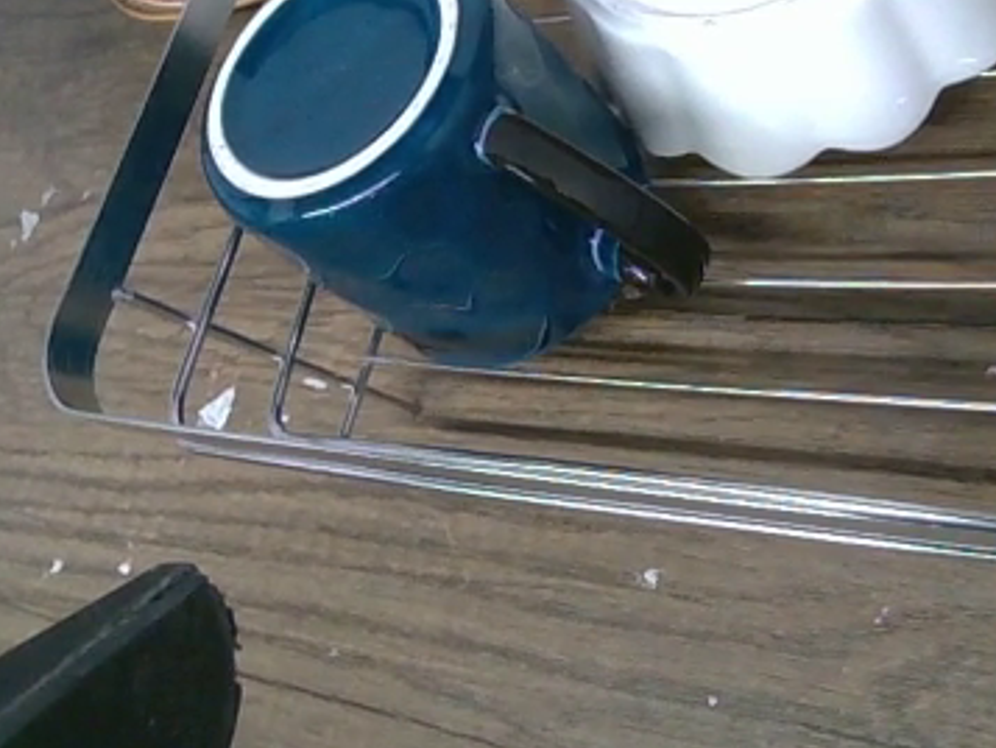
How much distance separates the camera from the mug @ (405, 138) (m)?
0.23
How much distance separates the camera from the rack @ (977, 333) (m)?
0.28
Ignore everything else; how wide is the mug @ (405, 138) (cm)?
8
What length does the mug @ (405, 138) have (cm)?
11
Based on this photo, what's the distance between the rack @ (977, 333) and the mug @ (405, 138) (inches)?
6
